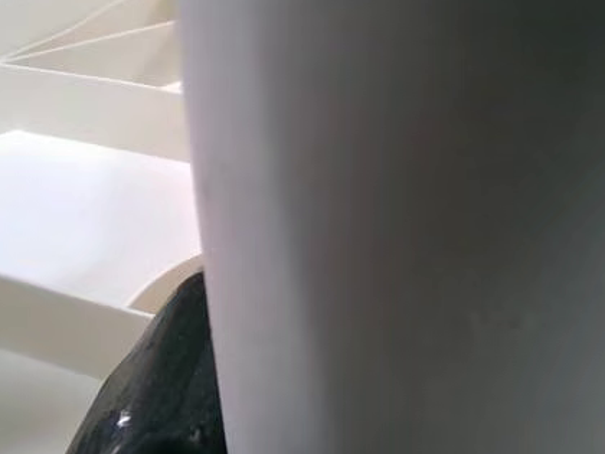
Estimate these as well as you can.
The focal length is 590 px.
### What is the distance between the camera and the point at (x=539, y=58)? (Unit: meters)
The depth is 0.043 m.

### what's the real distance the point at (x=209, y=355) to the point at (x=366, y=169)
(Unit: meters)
0.028 m or so.

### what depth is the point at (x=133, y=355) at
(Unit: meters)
Approximately 0.067 m.

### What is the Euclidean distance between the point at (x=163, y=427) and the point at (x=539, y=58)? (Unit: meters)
About 0.048 m apart.

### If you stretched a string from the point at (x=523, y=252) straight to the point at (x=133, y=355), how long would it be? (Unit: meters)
About 0.043 m, straight-line.

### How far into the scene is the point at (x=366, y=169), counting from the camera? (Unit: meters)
I'd say 0.049 m.

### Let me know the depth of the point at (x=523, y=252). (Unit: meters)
Approximately 0.050 m.

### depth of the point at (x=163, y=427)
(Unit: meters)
Maybe 0.058 m.

